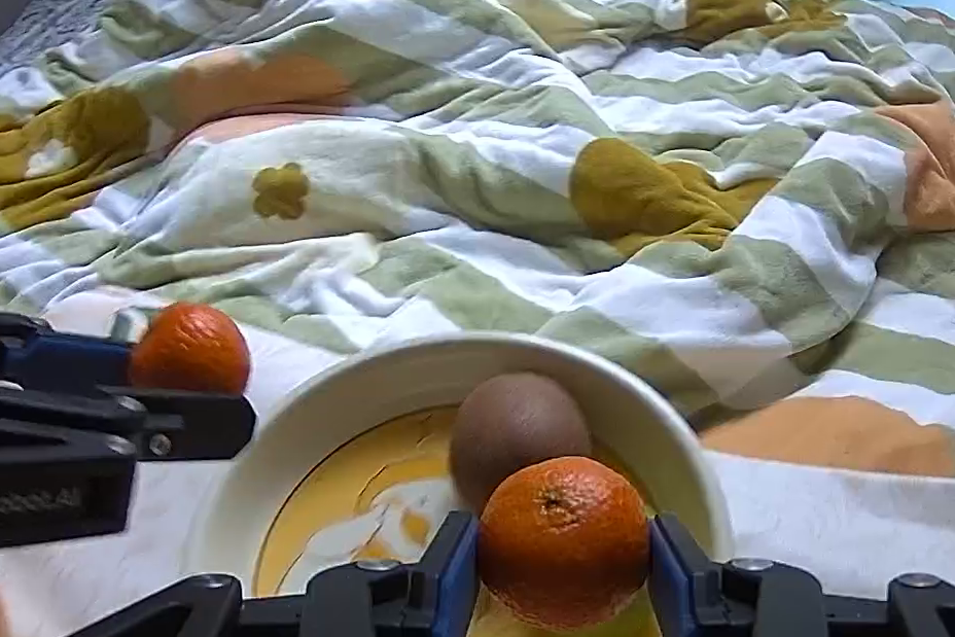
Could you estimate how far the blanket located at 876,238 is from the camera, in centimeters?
The blanket located at 876,238 is at a depth of 63.1 cm.

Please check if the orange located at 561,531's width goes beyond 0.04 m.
No

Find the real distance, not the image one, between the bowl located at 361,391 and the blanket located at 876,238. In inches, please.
The vector from the bowl located at 361,391 to the blanket located at 876,238 has a length of 19.5 in.

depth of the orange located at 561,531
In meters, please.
From the lens, the orange located at 561,531 is about 0.121 m away.

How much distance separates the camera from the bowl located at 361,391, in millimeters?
Looking through the camera, the bowl located at 361,391 is about 312 mm away.

